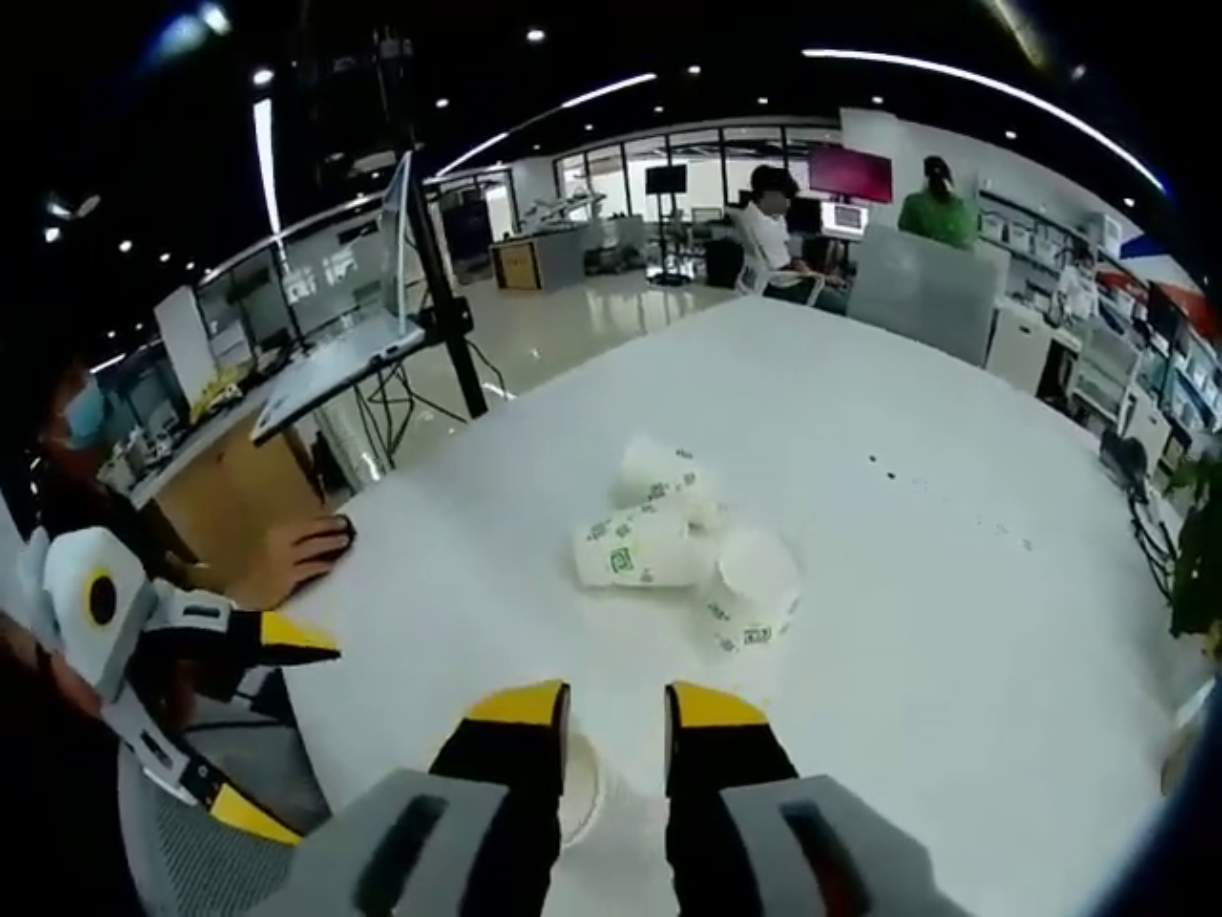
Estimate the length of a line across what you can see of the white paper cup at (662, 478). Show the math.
Actual span: about 8.6 cm
Edge pixels: (620, 465), (717, 496)
Apparent span = sqrt((717 - 620)^2 + (496 - 465)^2) = 102 px
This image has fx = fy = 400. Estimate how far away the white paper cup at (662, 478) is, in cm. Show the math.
Depth = focal length * actual span / apparent span = 400 * 8.6 / 102 = 33.7 cm
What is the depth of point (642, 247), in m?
4.62
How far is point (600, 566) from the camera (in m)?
0.29
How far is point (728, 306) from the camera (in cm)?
88.3
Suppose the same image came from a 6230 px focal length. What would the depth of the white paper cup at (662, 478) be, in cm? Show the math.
Depth = focal length * actual span / apparent span = 6230 * 8.6 / 102 = 525.3 cm
